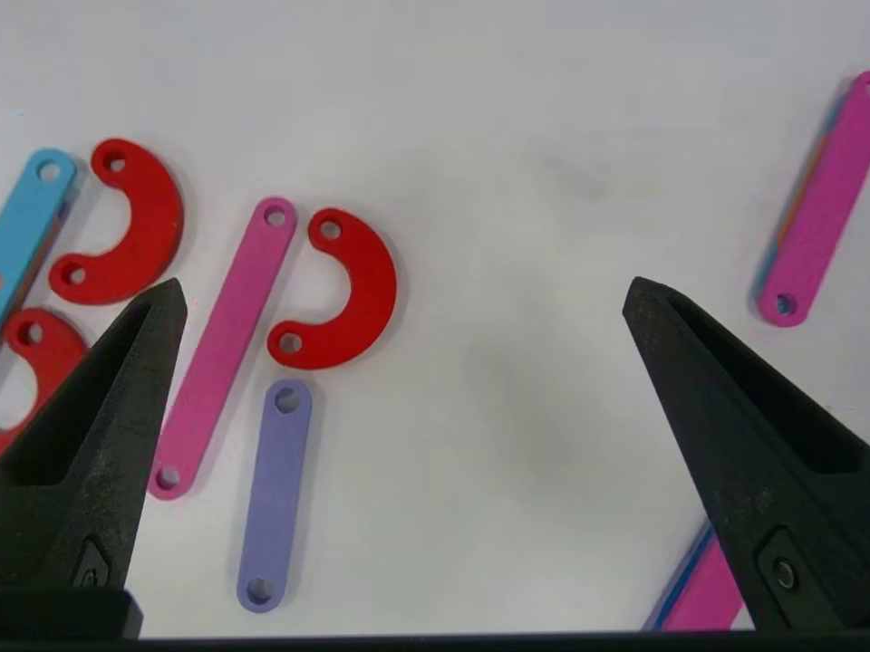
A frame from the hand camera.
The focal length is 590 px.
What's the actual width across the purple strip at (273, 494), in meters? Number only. 0.019
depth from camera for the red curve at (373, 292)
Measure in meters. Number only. 0.242
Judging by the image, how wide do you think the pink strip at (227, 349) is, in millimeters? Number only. 19
